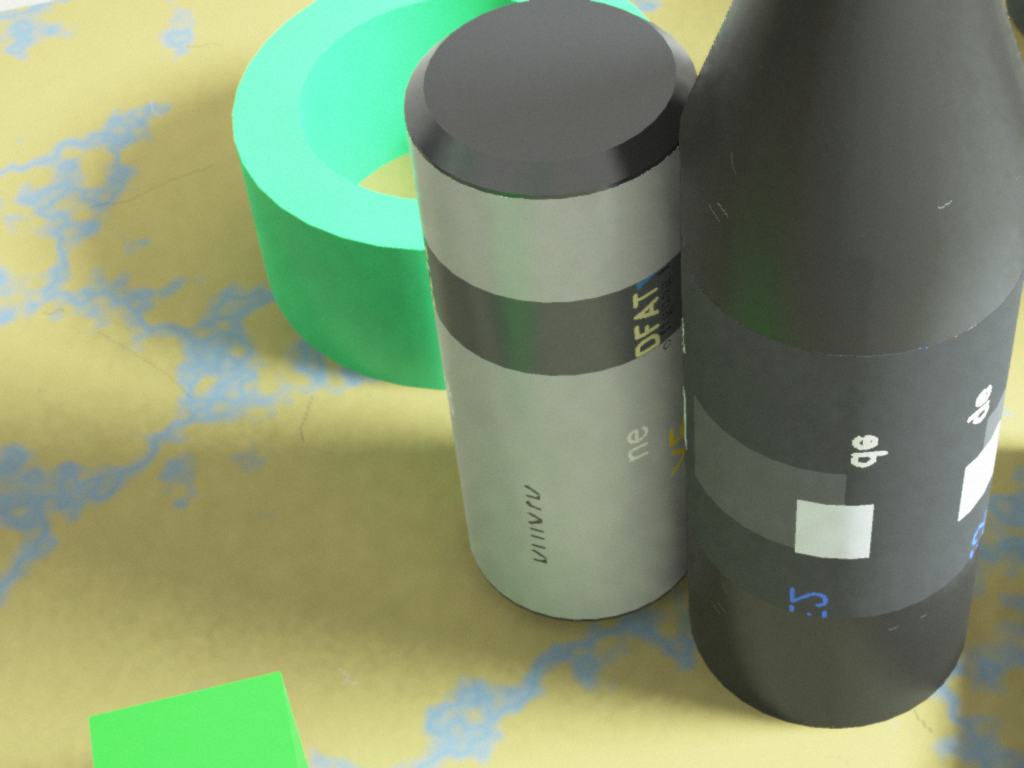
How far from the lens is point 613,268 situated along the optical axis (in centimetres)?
35.6

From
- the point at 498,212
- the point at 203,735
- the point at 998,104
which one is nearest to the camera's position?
the point at 998,104

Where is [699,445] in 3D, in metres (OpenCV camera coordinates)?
(0.035, 0.012, 0.377)

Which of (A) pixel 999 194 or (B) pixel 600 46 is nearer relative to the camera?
(A) pixel 999 194

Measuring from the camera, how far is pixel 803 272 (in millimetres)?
320

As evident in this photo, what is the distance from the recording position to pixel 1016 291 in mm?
341

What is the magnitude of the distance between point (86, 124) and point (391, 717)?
0.725 ft

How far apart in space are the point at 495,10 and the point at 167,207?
0.636 ft

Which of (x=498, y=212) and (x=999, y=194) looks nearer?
(x=999, y=194)

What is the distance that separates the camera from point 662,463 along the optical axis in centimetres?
40.4

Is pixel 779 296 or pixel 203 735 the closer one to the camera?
pixel 779 296

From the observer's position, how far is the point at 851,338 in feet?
1.08

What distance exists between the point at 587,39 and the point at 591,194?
36mm

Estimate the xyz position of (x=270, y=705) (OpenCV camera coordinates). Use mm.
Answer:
(-46, 61, 381)

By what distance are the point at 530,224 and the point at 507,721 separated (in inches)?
4.96

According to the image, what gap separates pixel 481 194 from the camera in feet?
1.13

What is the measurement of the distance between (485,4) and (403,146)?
0.164 ft

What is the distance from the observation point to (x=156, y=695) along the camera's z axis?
1.427 feet

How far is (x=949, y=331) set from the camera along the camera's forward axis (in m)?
0.33

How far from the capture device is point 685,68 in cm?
35.6

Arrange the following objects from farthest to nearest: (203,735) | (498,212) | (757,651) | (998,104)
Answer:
(757,651), (203,735), (498,212), (998,104)

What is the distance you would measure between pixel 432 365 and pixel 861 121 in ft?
0.64

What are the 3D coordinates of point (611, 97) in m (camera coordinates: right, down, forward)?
(0.017, -0.050, 0.350)
